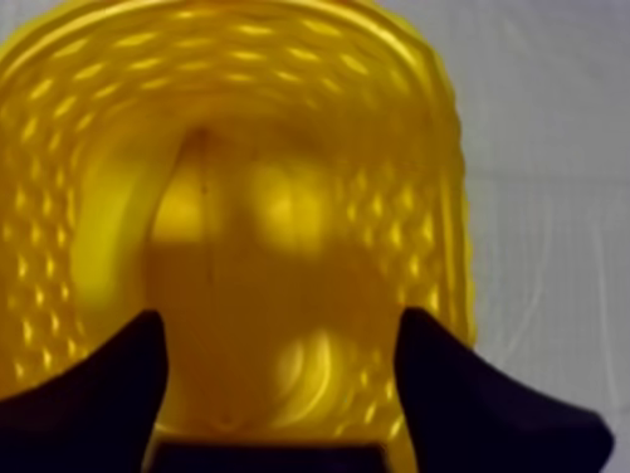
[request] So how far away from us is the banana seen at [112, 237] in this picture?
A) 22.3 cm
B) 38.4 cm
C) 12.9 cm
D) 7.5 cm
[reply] A
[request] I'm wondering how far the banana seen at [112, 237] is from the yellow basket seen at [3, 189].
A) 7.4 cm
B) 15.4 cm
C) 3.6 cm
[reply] A
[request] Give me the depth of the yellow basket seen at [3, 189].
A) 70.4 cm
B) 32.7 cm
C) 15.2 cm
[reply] C
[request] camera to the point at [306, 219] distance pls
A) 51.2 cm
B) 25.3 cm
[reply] B
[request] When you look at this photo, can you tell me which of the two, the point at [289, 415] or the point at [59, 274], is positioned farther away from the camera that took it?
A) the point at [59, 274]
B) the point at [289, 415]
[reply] B
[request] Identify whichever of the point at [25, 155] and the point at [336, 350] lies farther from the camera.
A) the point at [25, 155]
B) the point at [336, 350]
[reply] B
